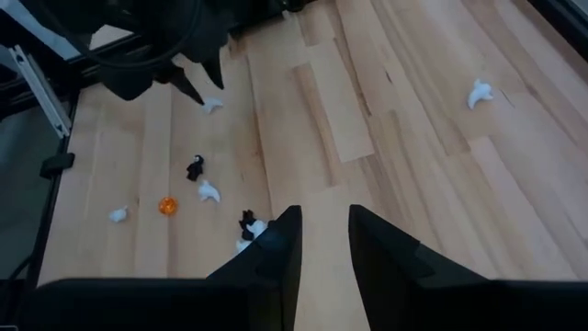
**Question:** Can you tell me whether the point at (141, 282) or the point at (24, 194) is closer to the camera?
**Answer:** the point at (141, 282)

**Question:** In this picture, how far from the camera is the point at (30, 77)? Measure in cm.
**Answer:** 48.4 cm

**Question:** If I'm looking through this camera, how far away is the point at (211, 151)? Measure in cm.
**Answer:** 41.6 cm

